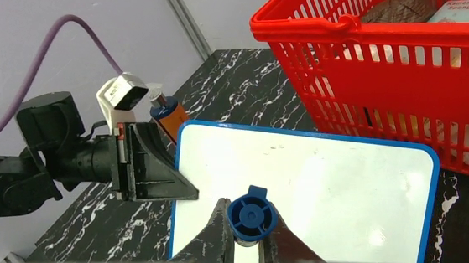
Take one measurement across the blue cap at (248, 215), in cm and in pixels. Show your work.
Physical size: about 1.4 cm
Edges: (230, 223), (272, 205)
Size in the image = sqrt((272 - 230)^2 + (223 - 205)^2) = 46 px
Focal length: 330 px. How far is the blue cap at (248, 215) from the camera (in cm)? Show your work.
Depth = focal length * physical size / size in the image = 330 * 1.4 / 46 = 10.0 cm
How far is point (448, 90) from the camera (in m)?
0.327
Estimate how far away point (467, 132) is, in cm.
36.3
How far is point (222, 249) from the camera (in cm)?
9.0
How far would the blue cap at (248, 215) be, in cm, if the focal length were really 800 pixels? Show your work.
Depth = focal length * physical size / size in the image = 800 * 1.4 / 46 = 24.3 cm
